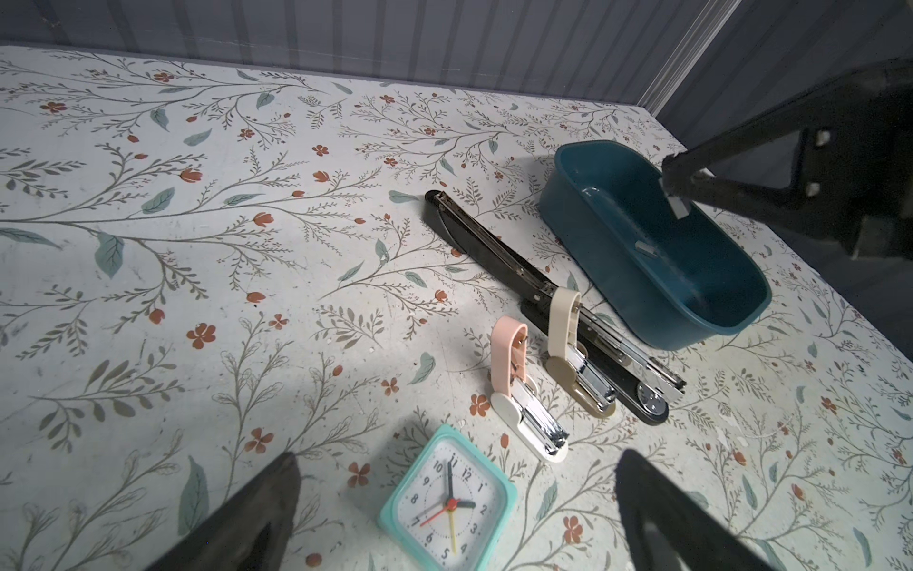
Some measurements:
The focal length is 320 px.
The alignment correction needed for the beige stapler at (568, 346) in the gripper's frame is 9.4 cm to the right and 7.2 cm down.
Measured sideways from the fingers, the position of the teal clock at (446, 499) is 0.5 cm to the left.
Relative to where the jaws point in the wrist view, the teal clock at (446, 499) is 9.8 cm down.
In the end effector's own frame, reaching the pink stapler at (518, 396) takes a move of 4.7 cm to the right, 8.6 cm down and 11.4 cm forward.
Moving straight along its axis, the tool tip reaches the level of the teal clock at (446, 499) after 5.2 cm.
